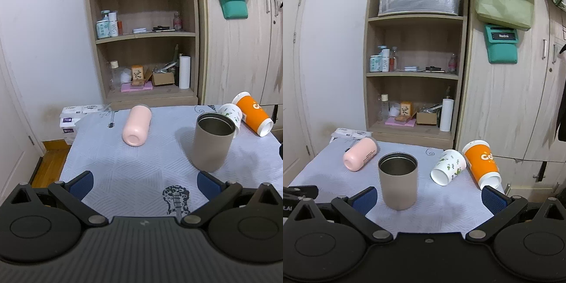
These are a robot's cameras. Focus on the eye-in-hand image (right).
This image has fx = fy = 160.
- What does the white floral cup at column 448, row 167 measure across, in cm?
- 5.8 cm
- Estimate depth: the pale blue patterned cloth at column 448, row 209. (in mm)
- 334 mm
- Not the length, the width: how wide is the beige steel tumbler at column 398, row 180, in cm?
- 7.0 cm
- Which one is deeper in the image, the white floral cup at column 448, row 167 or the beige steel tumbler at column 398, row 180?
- the white floral cup
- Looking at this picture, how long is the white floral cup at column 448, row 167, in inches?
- 3.8 in
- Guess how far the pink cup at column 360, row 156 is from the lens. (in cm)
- 40.3 cm
